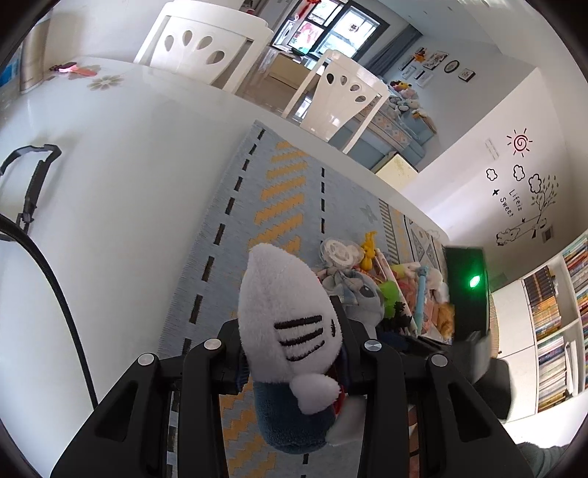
Input: What's the distance to point (x=230, y=197) from the camera position?
[A] 23.8 cm
[B] 50.6 cm
[C] 107.7 cm
Output: A
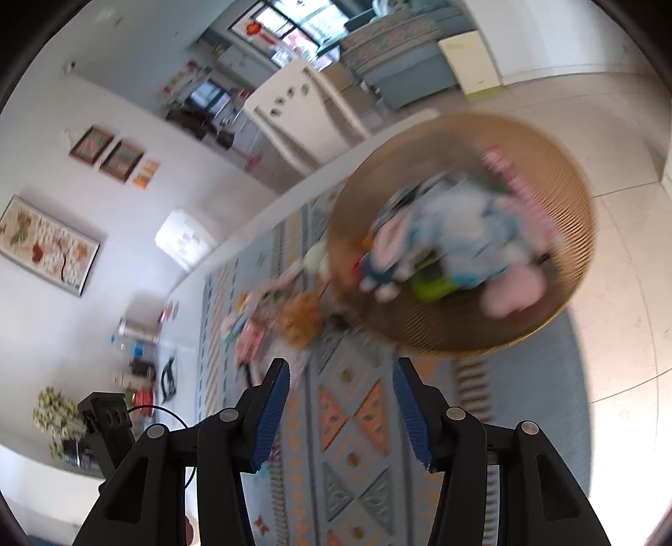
Input: What's the distance to point (x=202, y=226) from the camera position?
[A] 75.9 cm
[B] 50.2 cm
Output: A
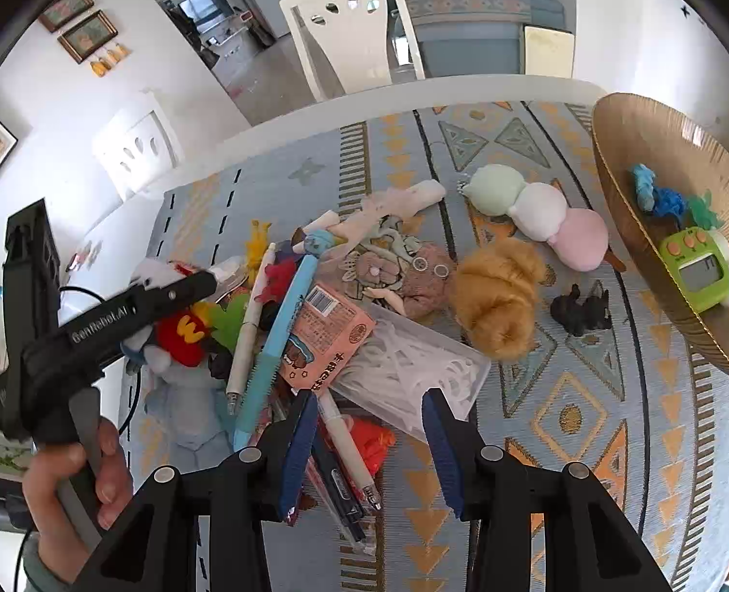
Input: What's the distance to point (x=171, y=211) from the camera position?
[A] 8.9 cm
[B] 17.6 cm
[C] 34.9 cm
Output: C
